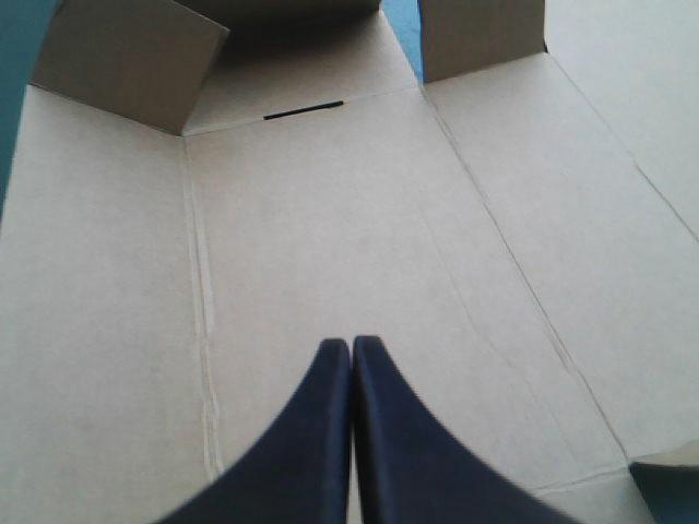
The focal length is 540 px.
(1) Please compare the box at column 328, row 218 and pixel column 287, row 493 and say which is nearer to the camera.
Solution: Going with pixel column 287, row 493.
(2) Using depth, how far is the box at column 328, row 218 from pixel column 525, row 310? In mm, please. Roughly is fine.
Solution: 130 mm
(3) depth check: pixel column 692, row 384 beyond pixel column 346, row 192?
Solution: no
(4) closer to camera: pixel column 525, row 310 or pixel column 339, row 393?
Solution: Pretty sure it's pixel column 339, row 393.
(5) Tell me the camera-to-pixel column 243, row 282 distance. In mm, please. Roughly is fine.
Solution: It's roughly 319 mm from the lens.
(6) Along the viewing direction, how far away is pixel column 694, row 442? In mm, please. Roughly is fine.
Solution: 248 mm from the camera.
